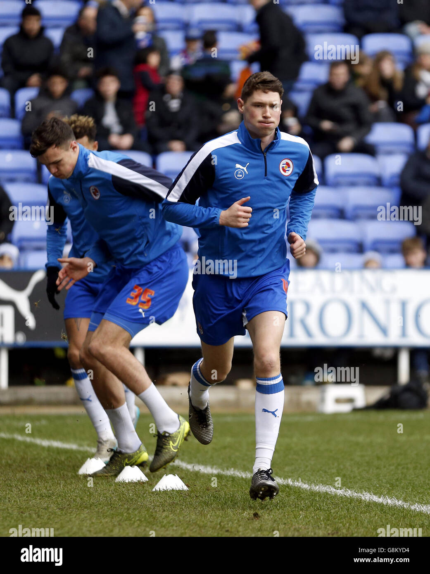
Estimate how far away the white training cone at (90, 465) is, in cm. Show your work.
Edges: (77, 474), (103, 461)
Real span ≈ 18.7 cm
Apparent span = √((103 − 77)² + (474 − 461)²) = 29 px
Focal length ≈ 840 px
Distance = focal length × real span ÷ apparent span = 840 × 18.7 ÷ 29 = 541.7 cm
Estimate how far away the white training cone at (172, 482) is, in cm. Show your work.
Edges: (152, 490), (188, 489)
Real span ≈ 20.3 cm
Apparent span = √((188 − 152)² + (490 − 489)²) = 36 px
Distance = focal length × real span ÷ apparent span = 840 × 20.3 ÷ 36 = 473.7 cm
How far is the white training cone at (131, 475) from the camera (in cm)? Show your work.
Edges: (114, 480), (148, 478)
Real span ≈ 20.3 cm
Apparent span = √((148 − 114)² + (480 − 478)²) = 34 px
Distance = focal length × real span ÷ apparent span = 840 × 20.3 ÷ 34 = 501.5 cm
